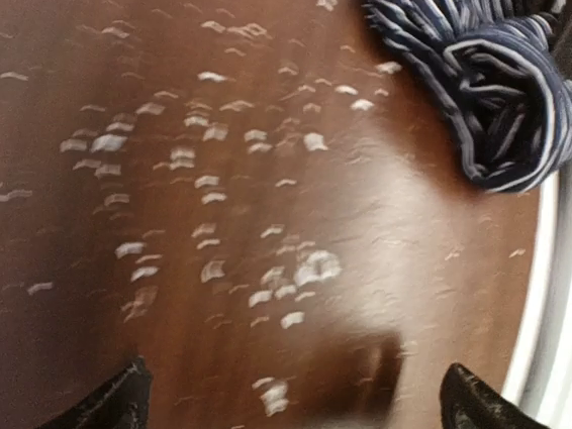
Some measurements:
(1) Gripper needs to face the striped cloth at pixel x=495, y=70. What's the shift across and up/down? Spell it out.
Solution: Right by seven centimetres / up by nine centimetres
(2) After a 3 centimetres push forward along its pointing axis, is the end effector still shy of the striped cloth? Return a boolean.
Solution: True
